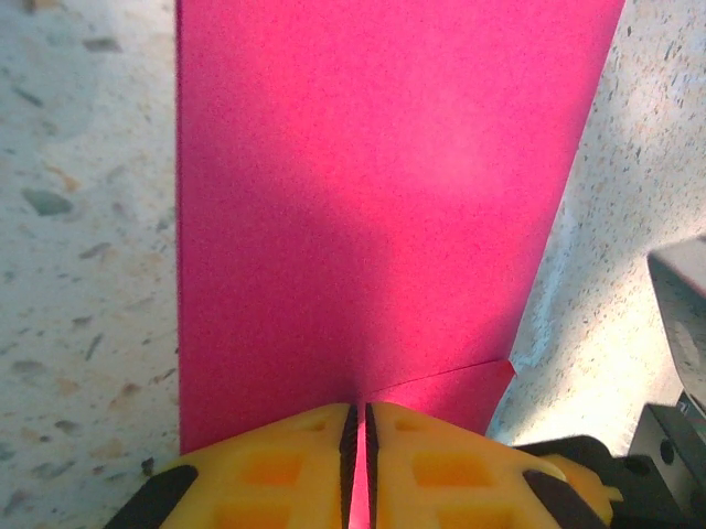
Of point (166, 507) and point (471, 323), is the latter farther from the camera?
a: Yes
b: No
a
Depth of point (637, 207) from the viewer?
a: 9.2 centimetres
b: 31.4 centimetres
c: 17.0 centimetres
c
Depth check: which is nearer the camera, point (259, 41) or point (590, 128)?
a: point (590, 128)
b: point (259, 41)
b
